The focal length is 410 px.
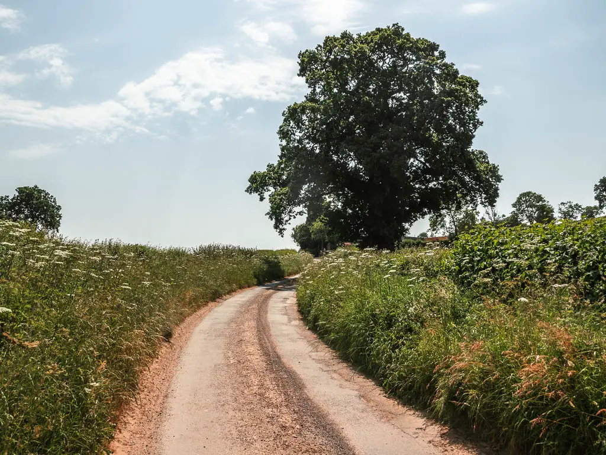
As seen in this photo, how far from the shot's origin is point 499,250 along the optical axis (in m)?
9.04

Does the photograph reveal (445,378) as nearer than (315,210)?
Yes

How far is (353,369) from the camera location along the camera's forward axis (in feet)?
26.8

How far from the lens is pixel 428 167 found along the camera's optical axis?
104 ft

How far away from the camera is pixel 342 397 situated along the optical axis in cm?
668

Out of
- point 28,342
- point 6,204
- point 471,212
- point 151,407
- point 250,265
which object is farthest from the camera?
point 471,212

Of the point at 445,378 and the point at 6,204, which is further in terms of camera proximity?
the point at 6,204

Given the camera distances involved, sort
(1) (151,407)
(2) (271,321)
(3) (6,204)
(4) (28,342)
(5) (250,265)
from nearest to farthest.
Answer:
(4) (28,342)
(1) (151,407)
(2) (271,321)
(5) (250,265)
(3) (6,204)

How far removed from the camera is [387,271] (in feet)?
42.2

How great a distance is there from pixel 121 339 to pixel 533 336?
251 inches

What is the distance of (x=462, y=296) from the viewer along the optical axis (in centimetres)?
826

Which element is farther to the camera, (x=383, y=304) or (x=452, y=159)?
(x=452, y=159)

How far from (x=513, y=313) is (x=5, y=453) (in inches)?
270

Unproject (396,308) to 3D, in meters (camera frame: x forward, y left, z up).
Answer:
(8.48, -1.95, -1.68)

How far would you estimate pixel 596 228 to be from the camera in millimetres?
7559

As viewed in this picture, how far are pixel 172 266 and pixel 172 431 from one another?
40.4 ft

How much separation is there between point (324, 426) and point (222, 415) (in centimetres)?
151

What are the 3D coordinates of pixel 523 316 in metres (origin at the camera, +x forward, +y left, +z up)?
(5.93, -3.20, -1.29)

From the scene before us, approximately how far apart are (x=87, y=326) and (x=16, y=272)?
1.80m

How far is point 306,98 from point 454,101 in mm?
11283

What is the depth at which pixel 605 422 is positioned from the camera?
379cm

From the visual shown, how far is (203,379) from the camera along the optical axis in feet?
24.9

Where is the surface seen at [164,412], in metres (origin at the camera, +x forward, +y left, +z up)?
(6.16, 2.09, -2.78)
